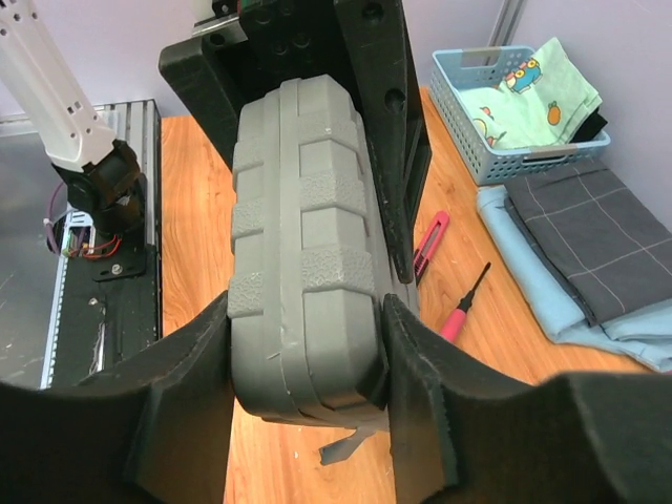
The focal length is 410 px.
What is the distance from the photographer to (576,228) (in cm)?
57.6

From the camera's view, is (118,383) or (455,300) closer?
(118,383)

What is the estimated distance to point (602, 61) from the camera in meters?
0.656

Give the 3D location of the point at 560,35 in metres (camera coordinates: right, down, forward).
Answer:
(0.410, -0.386, 0.729)

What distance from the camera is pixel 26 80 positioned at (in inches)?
15.38

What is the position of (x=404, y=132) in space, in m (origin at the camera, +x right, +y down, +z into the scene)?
(0.028, -0.045, 0.157)

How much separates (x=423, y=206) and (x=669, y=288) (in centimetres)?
33.9

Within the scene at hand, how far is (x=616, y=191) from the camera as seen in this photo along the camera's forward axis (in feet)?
1.995

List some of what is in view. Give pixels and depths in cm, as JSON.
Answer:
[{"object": "pink knife", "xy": [431, 245], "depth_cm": 59.7}]

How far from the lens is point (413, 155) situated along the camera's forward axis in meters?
0.186

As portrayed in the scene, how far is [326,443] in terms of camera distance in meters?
0.448

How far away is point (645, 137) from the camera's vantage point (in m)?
0.606

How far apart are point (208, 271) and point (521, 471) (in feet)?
1.839

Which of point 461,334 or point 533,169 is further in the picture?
point 533,169

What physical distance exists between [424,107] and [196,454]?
814 mm

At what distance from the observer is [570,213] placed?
0.589 meters

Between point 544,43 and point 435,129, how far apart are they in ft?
0.870

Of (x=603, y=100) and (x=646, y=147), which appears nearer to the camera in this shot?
(x=646, y=147)
